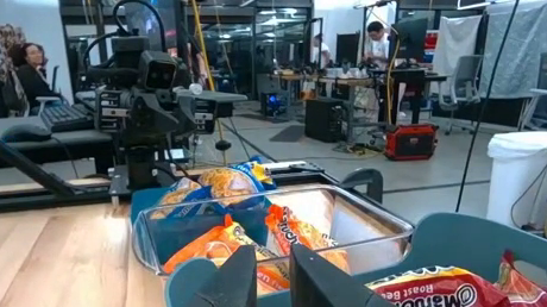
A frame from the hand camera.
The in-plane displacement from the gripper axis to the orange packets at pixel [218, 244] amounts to 1 inch to the left and 5 inches down.
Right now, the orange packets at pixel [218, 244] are 11 inches from the gripper tips.
